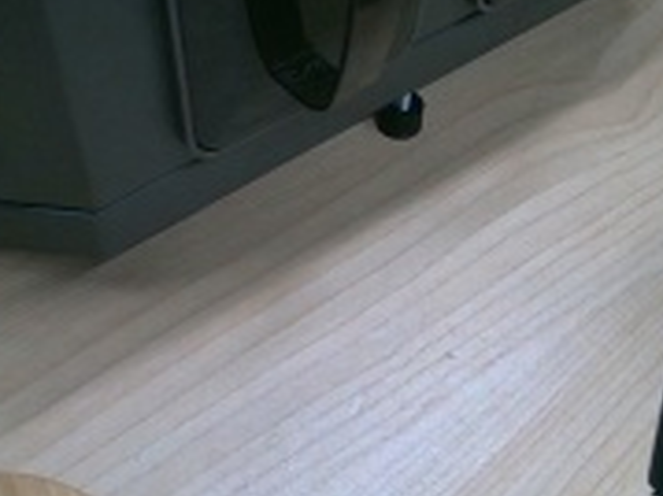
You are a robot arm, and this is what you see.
Where along the depth axis is the surface at (168,190), counting from the camera? I need it in cm. Just the number. Answer: 21.4
How much farther from the camera is the surface at (575,1) than the surface at (294,427)? I need it in cm. Just the number. Answer: 11.8
Would you say the surface at (490,116) is behind the surface at (450,5), depth-wise, from the camera's view? Answer: Yep.
Let me know the depth of the surface at (572,468). I need it in cm. Just the number. Answer: 20.6
distance camera the surface at (438,175)
I need it in cm. Just the number. Answer: 26.4
